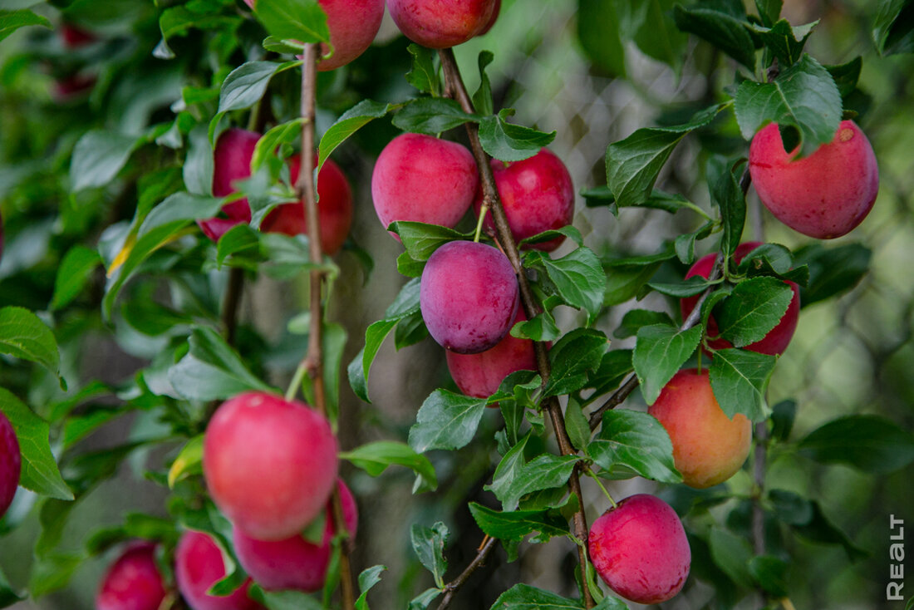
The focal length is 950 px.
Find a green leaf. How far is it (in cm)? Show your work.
Location: (380, 335)
Opposite edges: (352, 388), (417, 277)
Size in pixels = √((417 − 352)² + (388 − 277)²) = 129 px
True size ≈ 4.2 cm
Depth = focal length × true size ÷ size in pixels = 950 × 4.2 ÷ 129 = 30.9 cm
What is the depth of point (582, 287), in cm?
28.7
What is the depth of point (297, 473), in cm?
21.9
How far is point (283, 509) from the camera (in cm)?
21.9
